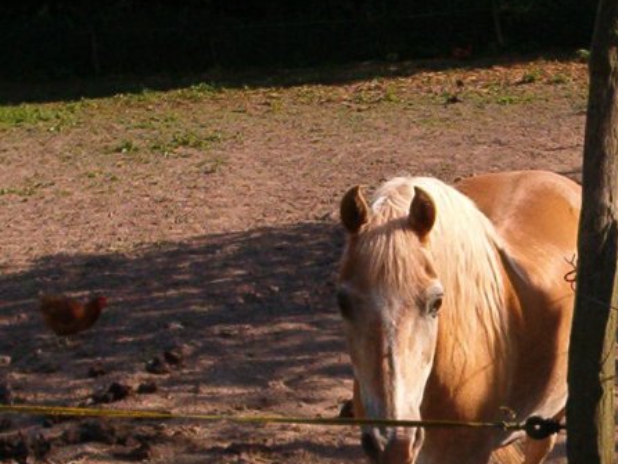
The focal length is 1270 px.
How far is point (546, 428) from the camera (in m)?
4.176
